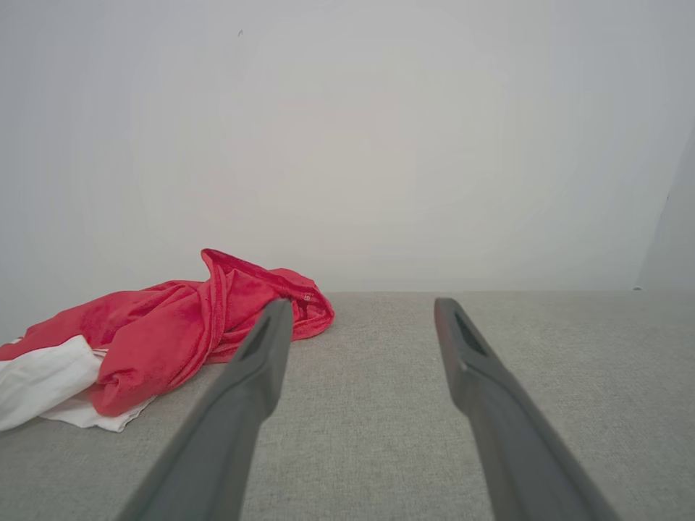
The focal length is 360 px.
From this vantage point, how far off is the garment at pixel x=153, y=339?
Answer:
30.7 cm
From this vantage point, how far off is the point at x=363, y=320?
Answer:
41.3 cm
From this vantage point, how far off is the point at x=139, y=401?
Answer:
29.3 cm
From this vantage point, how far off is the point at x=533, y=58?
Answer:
51.8 cm
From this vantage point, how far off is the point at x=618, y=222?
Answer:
64.6 cm
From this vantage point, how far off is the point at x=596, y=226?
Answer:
64.5 cm
